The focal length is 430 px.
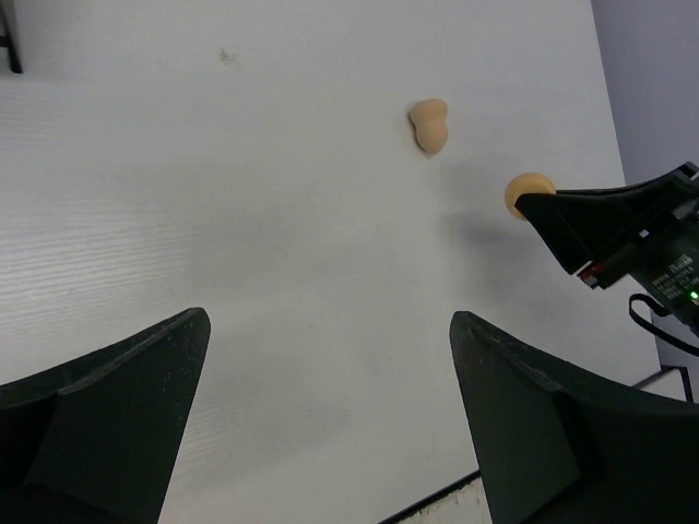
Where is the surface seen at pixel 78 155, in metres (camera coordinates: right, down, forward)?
(-0.192, -0.082, 0.304)

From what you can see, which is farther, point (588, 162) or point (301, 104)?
point (588, 162)

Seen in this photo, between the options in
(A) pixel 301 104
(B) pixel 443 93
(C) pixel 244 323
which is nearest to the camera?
(C) pixel 244 323

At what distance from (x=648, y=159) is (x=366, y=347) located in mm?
608

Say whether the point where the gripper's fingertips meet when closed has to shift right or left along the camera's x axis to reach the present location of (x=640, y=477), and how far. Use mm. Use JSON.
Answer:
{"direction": "right", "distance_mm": 45}

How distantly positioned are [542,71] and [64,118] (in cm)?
57.9

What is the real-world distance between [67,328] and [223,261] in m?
0.118

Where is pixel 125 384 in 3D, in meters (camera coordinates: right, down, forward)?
(-0.049, 0.026, 0.094)

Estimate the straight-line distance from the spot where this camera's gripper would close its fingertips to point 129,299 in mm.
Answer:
223

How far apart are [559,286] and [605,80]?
417 millimetres

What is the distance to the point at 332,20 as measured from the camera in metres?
0.424

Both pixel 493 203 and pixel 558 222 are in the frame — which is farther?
pixel 493 203

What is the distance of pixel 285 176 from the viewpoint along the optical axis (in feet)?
1.255

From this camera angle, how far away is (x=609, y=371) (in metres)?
0.596

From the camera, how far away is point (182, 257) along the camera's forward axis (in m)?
0.333

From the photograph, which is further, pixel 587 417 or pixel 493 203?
pixel 493 203

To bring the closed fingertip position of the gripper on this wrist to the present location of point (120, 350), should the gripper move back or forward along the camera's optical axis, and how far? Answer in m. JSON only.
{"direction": "back", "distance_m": 0.048}

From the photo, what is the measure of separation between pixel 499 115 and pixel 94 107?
17.57 inches

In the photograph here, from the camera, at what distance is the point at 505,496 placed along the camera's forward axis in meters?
0.100

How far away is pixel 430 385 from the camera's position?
439mm

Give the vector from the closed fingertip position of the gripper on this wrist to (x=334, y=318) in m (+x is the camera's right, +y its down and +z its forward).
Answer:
(-0.004, 0.028, 0.243)

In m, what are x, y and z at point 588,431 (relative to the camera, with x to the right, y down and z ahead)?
(0.038, 0.026, 0.066)

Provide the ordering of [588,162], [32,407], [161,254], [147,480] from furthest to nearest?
[588,162]
[161,254]
[147,480]
[32,407]

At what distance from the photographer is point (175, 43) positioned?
13.62 inches

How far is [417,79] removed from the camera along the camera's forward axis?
1.549 feet

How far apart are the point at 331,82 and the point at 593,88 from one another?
46.8 cm

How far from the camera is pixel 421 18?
484mm
